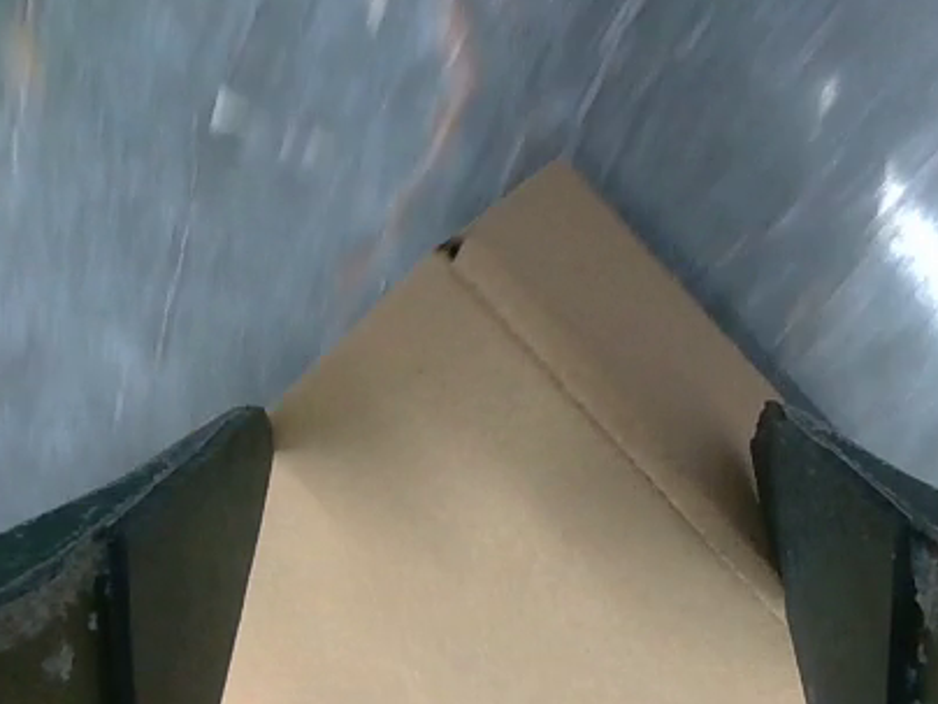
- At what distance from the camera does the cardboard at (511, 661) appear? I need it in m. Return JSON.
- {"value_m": 0.157}
